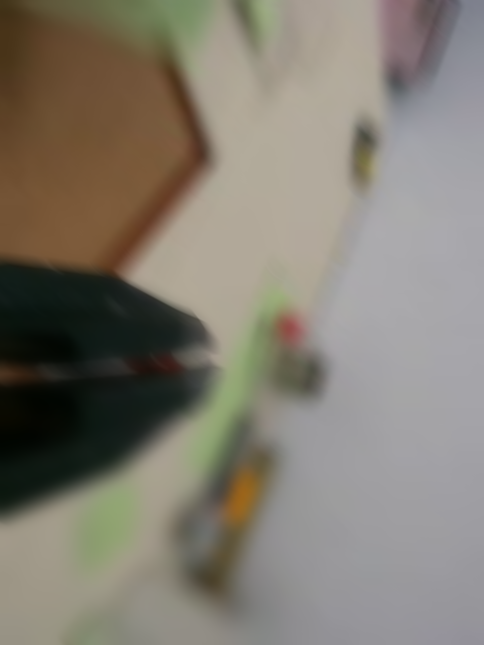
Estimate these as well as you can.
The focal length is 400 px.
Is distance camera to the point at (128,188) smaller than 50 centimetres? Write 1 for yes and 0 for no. 1
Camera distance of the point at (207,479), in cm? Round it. About 55 centimetres from the camera.
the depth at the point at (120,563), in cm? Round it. Depth: 42 centimetres.
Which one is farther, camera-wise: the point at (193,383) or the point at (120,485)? The point at (120,485) is more distant.
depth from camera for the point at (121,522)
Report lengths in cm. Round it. Roughly 40 centimetres from the viewpoint.
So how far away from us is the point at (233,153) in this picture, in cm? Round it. Around 42 centimetres.
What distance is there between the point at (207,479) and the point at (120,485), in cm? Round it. They're about 18 centimetres apart.
